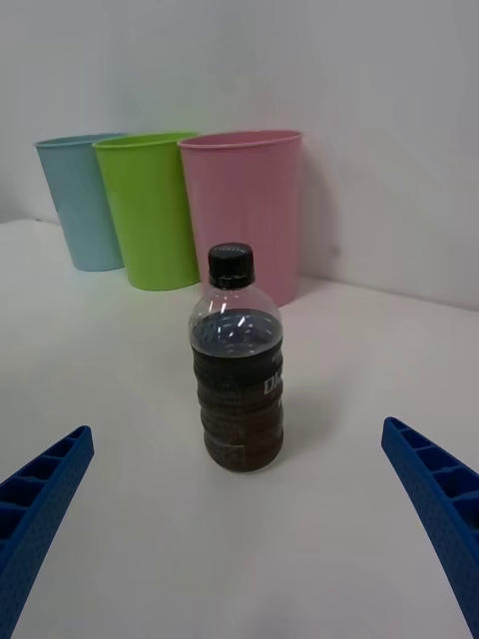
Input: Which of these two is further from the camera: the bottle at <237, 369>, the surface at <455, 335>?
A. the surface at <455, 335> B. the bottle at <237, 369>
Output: A
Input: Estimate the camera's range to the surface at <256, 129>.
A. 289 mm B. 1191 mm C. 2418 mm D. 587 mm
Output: D
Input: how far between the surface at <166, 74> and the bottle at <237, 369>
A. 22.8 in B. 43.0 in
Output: A
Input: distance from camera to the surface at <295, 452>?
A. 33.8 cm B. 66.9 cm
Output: A
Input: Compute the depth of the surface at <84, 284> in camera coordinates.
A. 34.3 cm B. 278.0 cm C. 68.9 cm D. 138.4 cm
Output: C
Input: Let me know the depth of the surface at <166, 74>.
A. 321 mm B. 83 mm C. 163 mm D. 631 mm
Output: D
